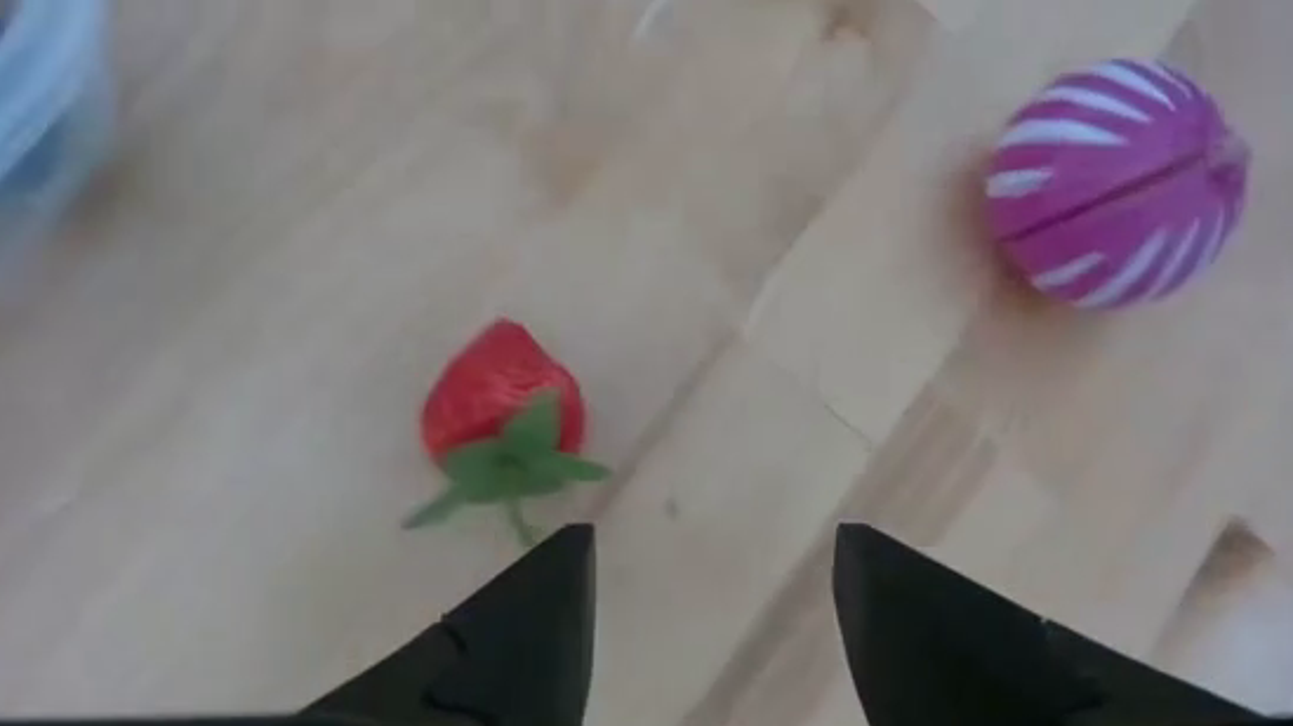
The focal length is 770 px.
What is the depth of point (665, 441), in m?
0.174
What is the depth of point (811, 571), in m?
0.180
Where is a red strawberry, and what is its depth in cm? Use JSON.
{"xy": [505, 413], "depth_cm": 13.9}
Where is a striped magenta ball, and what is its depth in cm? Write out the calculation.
Location: (1112, 177)
Endpoints: (1037, 94), (1185, 280)
Apparent span = √((1185 − 1037)² + (280 − 94)²) = 238 px
Actual span ≈ 5.3 cm
Distance from the camera = focal length × actual span / apparent span = 770 × 5.3 / 238 = 17.1 cm
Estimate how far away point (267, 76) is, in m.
0.159
